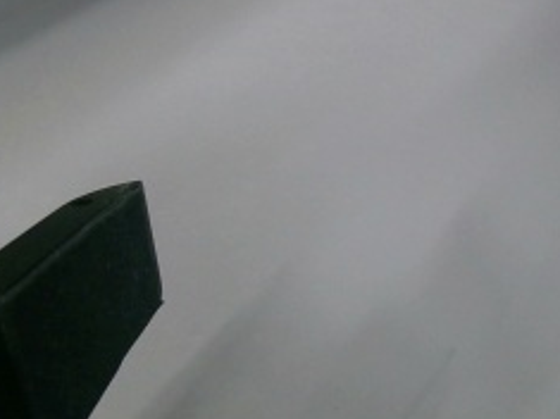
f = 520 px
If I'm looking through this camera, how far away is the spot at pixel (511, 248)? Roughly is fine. 14 cm.
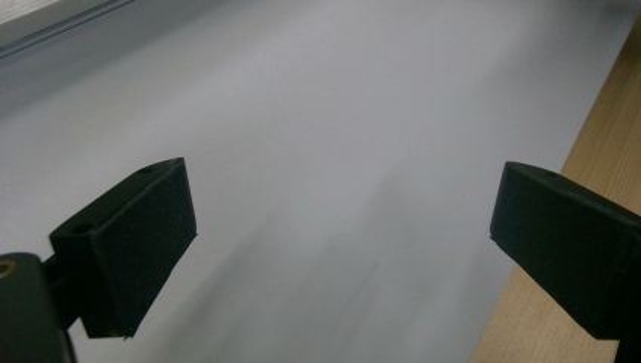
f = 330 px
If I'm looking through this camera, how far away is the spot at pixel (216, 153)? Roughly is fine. 15 cm.
